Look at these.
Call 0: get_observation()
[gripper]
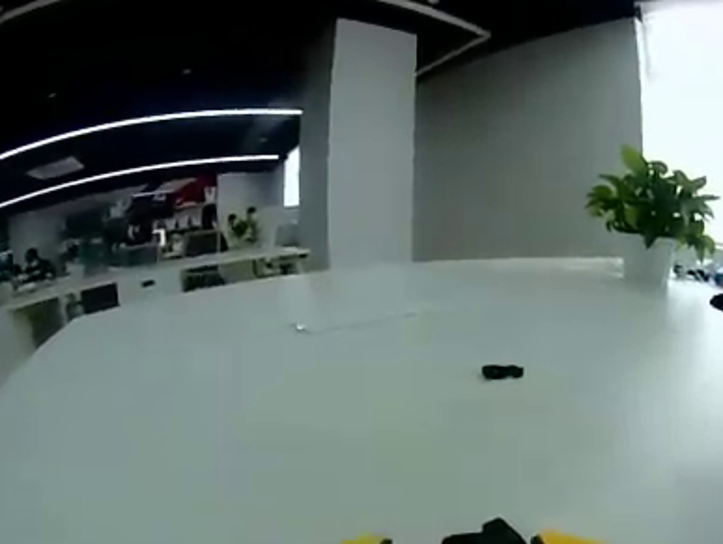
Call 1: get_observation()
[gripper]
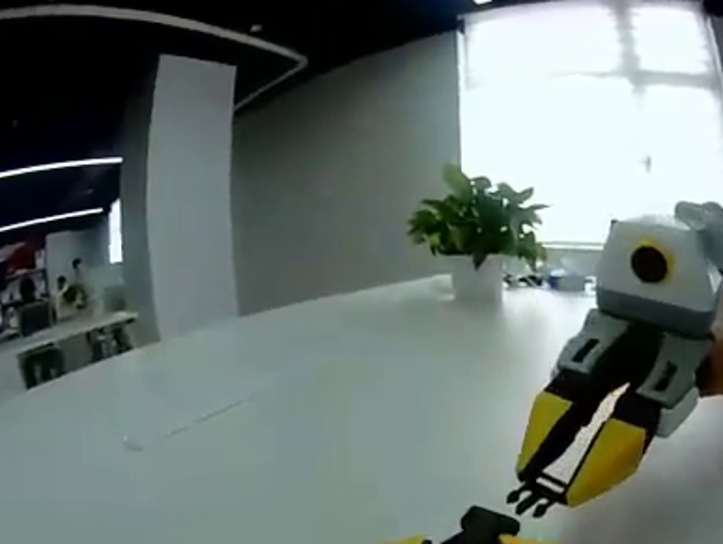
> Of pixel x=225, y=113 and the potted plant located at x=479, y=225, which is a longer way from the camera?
pixel x=225, y=113
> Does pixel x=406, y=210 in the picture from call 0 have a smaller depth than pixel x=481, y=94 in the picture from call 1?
nope
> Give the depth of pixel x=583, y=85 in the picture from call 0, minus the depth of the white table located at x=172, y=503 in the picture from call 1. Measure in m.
2.04
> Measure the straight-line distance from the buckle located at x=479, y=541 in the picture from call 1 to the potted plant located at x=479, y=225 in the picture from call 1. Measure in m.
0.93
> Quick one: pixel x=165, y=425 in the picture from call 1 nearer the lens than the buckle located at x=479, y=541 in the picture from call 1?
nope
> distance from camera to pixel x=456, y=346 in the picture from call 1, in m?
0.59
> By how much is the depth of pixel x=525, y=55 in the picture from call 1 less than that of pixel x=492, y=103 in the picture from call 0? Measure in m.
0.83
